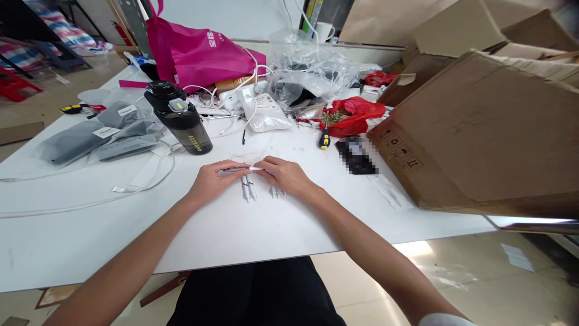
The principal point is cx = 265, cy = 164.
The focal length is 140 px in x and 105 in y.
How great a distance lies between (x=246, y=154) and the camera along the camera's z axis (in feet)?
1.43

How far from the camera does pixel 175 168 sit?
387 mm

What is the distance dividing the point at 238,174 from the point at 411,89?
0.65 metres

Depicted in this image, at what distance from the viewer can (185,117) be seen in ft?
1.02

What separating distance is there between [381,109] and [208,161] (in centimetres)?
53.4

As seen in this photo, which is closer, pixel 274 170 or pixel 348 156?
pixel 274 170

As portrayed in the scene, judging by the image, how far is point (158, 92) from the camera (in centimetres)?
24.6

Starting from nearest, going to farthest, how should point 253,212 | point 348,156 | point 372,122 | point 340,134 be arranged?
point 253,212 → point 348,156 → point 340,134 → point 372,122

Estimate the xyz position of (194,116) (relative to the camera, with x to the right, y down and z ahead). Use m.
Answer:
(-0.159, -0.143, 0.317)

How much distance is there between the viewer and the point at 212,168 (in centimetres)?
29.1

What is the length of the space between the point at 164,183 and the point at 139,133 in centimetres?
22.2

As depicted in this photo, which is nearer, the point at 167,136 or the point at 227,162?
the point at 227,162

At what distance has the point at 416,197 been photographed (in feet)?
1.23

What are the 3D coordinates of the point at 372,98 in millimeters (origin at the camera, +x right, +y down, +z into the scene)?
(536, -440, 706)

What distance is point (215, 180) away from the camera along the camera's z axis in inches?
11.40

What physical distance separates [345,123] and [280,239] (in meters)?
0.49

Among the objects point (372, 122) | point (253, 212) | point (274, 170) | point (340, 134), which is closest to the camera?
point (274, 170)

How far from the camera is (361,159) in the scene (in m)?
0.45

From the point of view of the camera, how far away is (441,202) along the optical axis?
334 millimetres

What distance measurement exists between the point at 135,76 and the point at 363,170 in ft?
3.13

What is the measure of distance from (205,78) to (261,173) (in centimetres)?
50.7

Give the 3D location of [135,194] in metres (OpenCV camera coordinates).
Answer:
(-0.307, 0.093, 0.335)

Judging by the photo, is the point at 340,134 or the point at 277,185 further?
the point at 340,134
